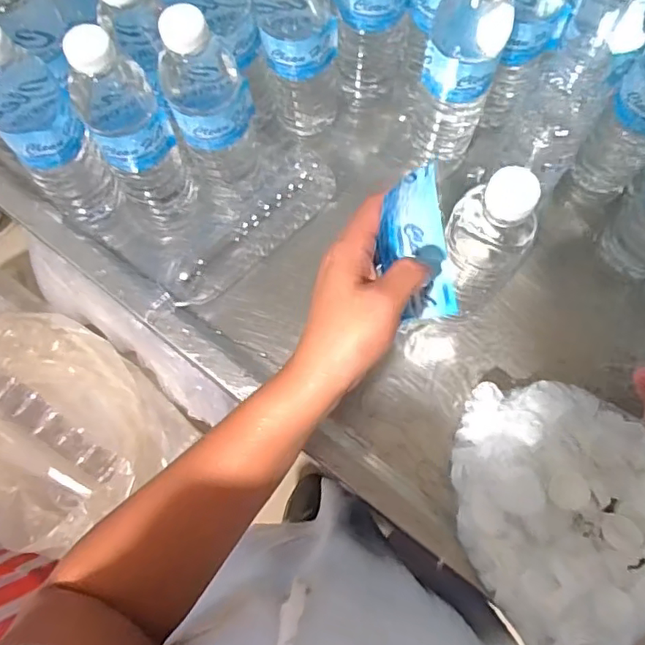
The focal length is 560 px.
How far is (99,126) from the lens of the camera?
16.96 inches

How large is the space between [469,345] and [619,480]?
0.169m

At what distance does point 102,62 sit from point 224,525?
31.6 cm

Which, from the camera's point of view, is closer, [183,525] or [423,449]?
[183,525]

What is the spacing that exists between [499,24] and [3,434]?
3.561ft

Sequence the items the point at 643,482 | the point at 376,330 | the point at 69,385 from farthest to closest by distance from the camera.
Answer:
the point at 69,385 > the point at 643,482 > the point at 376,330

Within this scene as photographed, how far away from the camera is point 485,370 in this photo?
515 millimetres

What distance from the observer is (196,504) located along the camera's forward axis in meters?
0.331

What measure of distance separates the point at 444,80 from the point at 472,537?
0.374 meters

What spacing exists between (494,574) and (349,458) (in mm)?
151

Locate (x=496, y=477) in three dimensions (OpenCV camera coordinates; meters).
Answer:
(0.138, 0.123, 0.438)

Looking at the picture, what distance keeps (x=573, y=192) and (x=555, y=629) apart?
0.394 metres

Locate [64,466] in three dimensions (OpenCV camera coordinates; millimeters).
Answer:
(-552, 312, 1201)

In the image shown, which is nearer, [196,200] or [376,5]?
[376,5]

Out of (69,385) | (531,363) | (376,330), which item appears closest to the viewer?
(376,330)

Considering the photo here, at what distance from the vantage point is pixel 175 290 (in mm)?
530

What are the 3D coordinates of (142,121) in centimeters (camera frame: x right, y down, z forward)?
(-13.7, -15.2, 43.7)

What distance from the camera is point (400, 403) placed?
20.14 inches

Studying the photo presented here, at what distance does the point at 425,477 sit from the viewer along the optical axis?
0.487m

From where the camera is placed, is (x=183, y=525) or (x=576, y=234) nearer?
(x=183, y=525)

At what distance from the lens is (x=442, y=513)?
18.67 inches

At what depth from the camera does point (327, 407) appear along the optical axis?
12.81 inches

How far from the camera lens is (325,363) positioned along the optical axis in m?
0.320
